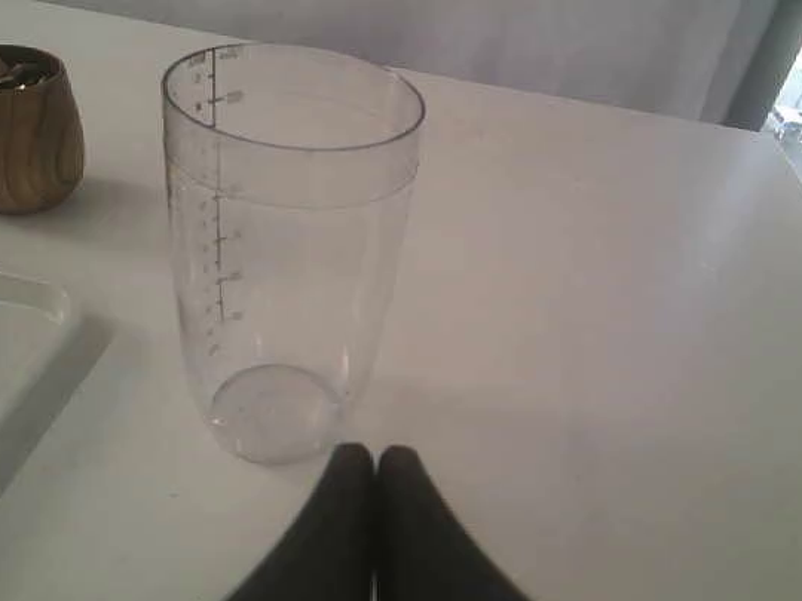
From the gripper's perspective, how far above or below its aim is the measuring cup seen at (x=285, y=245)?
1.6 cm up.

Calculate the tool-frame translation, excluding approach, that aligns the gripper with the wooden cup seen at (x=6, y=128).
18.7 cm to the left, then 3.5 cm up.

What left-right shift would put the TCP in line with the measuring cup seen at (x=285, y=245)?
2.6 cm to the left.

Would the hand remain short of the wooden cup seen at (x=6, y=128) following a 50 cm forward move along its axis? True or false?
False.

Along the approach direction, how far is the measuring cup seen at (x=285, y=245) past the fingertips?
12.6 cm.

